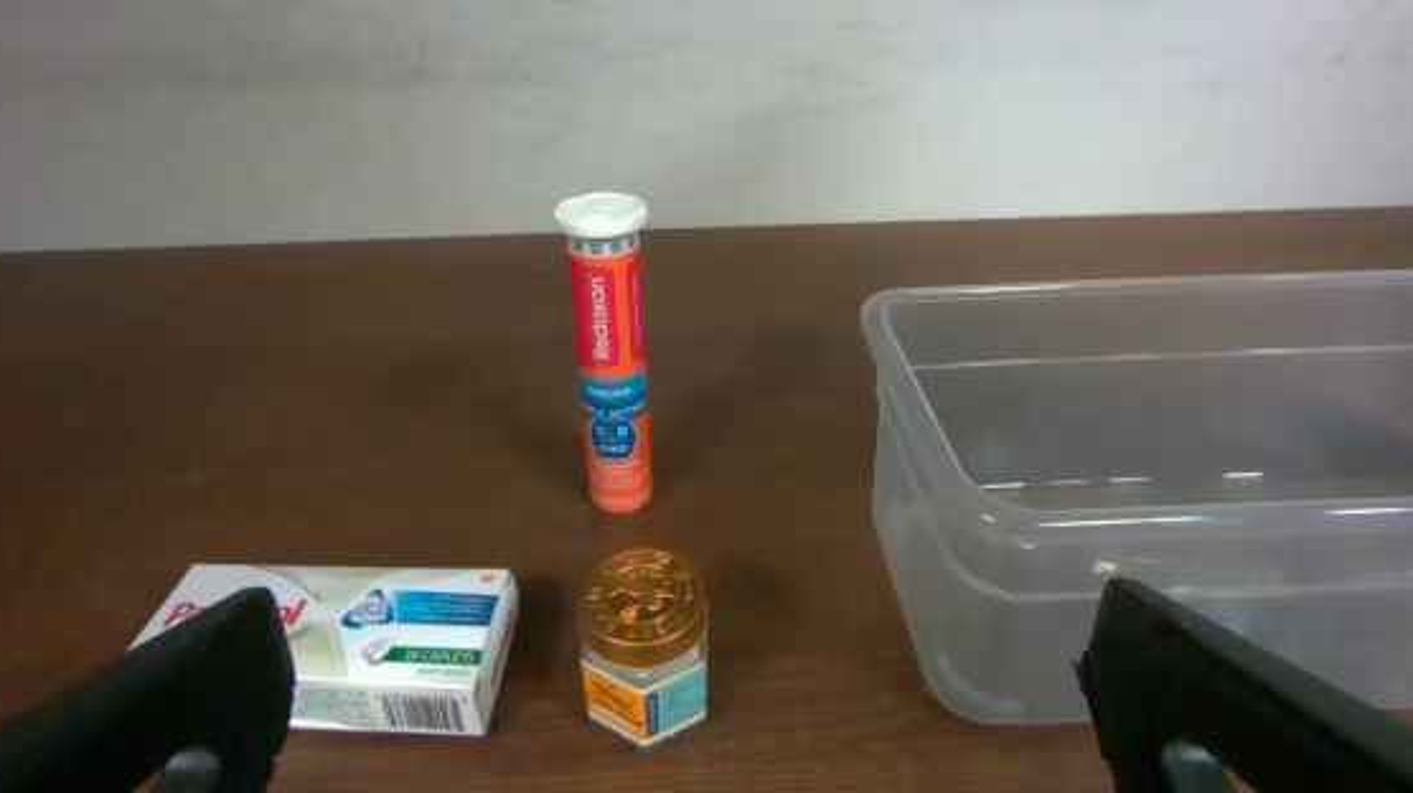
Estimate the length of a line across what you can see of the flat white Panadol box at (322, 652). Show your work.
Physical size ≈ 5.4 cm
Endpoints: (322, 731), (324, 569)
Size in pixels = √((324 − 322)² + (731 − 569)²) = 162 px
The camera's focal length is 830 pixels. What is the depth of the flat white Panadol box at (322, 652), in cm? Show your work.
Distance from the camera = focal length × physical size / size in pixels = 830 × 5.4 / 162 = 27.7 cm
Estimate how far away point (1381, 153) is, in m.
0.62
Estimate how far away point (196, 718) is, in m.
0.08
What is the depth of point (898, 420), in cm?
26.4
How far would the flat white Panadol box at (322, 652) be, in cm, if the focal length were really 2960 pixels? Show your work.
Distance from the camera = focal length × physical size / size in pixels = 2960 × 5.4 / 162 = 98.7 cm
